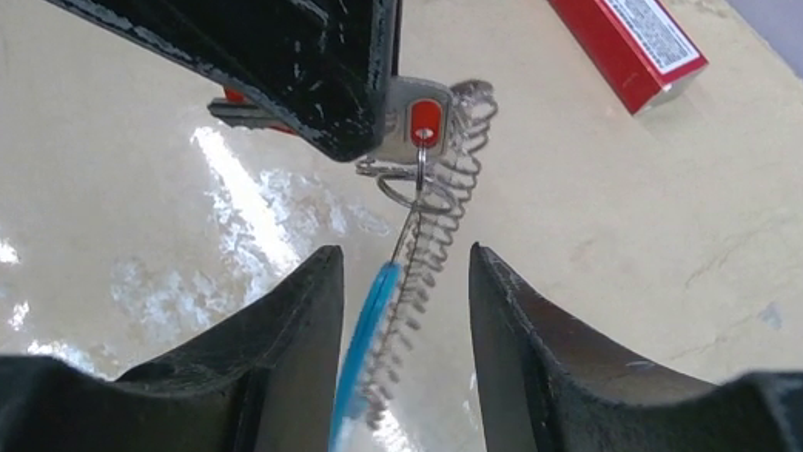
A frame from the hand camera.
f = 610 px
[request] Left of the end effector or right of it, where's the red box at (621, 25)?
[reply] right
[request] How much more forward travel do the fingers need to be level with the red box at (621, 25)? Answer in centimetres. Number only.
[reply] 28.7
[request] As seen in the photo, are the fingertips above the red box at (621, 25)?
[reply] no
